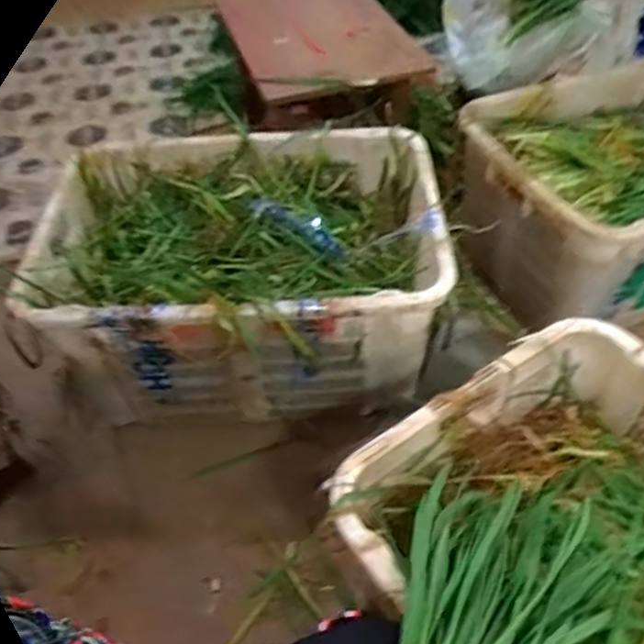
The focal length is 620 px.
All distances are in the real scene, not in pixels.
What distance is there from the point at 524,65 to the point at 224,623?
4.503 ft

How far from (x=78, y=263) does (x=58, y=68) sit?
1239 mm

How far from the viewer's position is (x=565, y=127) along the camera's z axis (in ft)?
4.281

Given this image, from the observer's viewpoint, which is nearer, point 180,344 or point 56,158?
point 180,344

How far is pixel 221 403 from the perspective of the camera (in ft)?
3.804

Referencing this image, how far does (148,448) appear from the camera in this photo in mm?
1246

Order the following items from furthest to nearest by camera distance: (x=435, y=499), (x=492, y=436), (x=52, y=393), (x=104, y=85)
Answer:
(x=104, y=85) → (x=52, y=393) → (x=492, y=436) → (x=435, y=499)

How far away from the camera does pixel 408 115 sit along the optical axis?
1.699 metres

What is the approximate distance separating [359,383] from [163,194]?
599 mm

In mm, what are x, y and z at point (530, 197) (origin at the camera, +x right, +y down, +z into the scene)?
(398, -237, 1178)

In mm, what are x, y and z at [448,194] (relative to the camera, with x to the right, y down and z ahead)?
(339, -341, 1660)

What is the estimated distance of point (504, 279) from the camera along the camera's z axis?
1464 millimetres

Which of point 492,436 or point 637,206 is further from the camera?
point 637,206

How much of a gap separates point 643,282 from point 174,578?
1.013 m

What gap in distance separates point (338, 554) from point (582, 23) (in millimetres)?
1253

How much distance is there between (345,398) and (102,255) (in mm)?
574

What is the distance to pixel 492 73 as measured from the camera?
1550 mm

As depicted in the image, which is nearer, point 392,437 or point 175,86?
point 392,437

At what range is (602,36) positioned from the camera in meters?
1.381

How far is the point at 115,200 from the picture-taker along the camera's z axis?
4.559 ft

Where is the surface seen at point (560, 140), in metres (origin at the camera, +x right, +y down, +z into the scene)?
(0.484, -0.367, 1.251)

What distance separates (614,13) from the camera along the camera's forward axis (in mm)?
1364

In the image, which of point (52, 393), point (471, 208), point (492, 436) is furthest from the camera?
point (471, 208)
